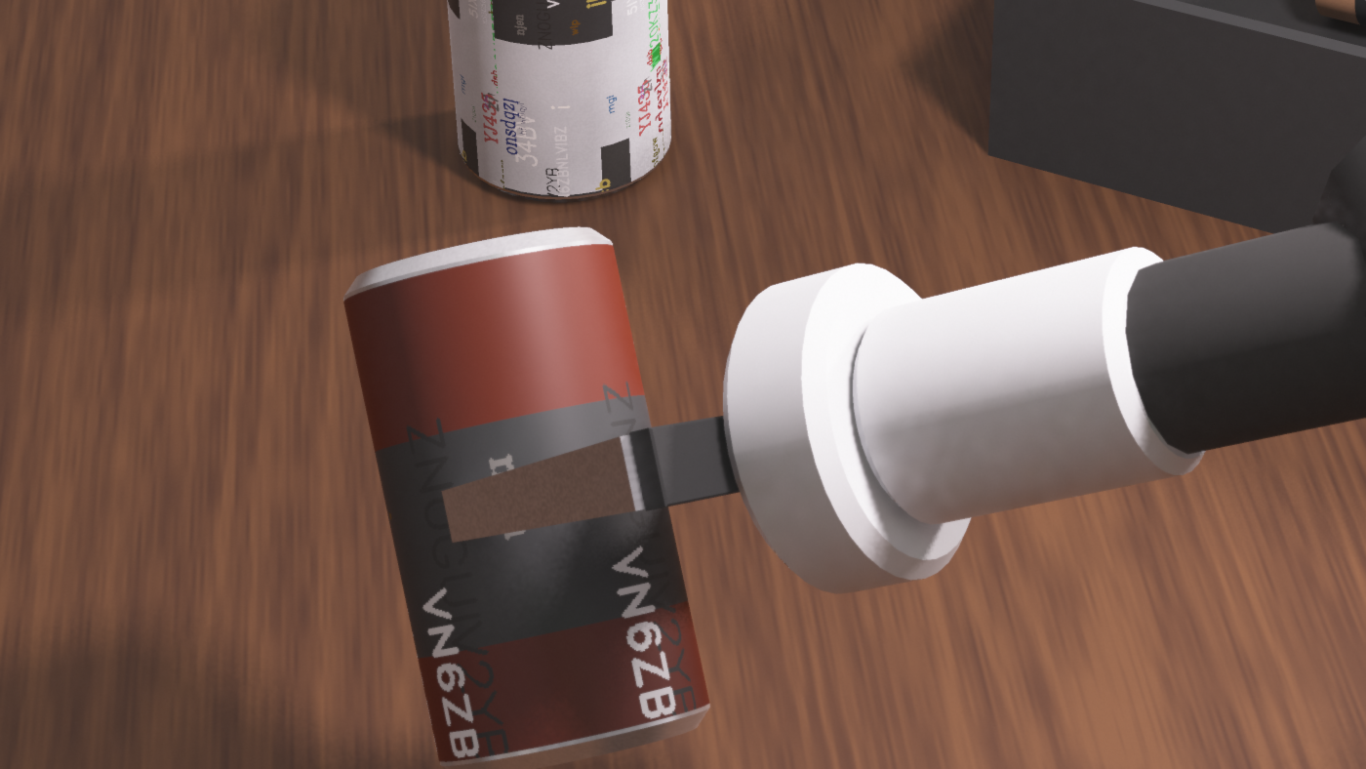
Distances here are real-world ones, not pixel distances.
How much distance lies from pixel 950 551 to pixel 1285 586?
0.24m

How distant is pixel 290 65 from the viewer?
1170 millimetres

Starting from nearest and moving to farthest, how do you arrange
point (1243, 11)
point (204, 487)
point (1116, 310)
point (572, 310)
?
point (1116, 310) → point (572, 310) → point (204, 487) → point (1243, 11)

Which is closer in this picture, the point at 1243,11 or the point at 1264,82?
the point at 1264,82

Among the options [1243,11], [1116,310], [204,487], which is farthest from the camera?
[1243,11]

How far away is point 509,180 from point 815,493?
1.384ft

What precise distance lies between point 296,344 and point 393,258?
2.17 inches

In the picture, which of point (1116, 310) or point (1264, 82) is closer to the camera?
point (1116, 310)

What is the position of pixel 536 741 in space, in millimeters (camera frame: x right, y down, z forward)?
(-34, 82, 737)

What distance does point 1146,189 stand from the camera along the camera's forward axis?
1087mm

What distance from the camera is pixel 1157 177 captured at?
1.08 meters

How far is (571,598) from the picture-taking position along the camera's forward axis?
0.74 metres

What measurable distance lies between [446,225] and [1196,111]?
253 mm

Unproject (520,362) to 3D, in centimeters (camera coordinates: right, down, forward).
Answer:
(-3.7, -0.5, 74.1)

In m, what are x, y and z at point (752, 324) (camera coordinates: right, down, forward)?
(0.015, -0.013, 0.705)

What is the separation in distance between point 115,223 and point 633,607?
40.5cm

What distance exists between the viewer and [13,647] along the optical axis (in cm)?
92.2

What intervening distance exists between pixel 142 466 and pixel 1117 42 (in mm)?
346

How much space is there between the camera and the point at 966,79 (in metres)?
1.15

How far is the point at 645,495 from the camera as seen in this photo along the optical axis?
26.80 inches

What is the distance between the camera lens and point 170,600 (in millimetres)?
936

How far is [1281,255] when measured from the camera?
64.7cm

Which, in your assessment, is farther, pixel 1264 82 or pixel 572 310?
pixel 1264 82
